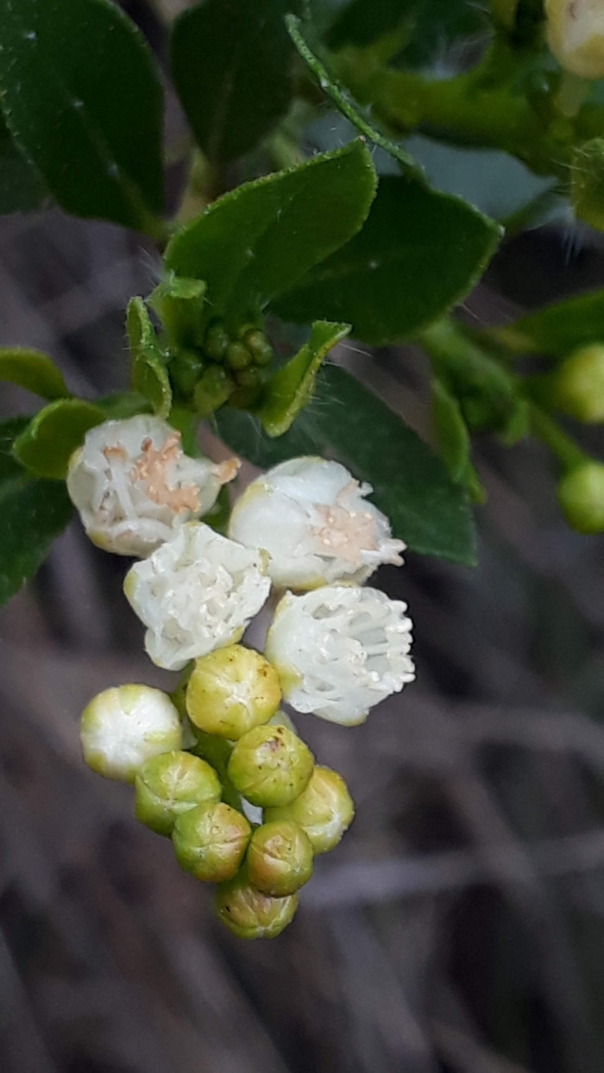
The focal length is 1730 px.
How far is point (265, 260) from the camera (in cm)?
6.6
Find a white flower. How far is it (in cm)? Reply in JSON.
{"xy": [314, 523], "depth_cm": 6.5}
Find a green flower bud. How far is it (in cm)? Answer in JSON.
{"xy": [128, 730], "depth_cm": 6.1}
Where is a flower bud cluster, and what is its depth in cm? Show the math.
Position in the image: (232, 686)
Edges: (215, 325), (266, 935)
Apparent size = sqrt((266 - 215)^2 + (935 - 325)^2) = 612 px
True size: about 2.2 cm
Depth = focal length * true size / apparent size = 1730 * 2.2 / 612 = 6.2 cm
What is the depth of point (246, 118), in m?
0.079
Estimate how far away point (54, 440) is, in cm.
6.4
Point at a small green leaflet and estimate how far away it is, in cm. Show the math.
Position in the image: (369, 461)
Edges: (223, 407), (472, 524)
Apparent size = sqrt((472 - 223)^2 + (524 - 407)^2) = 275 px
True size: about 1.2 cm
Depth = focal length * true size / apparent size = 1730 * 1.2 / 275 = 7.5 cm
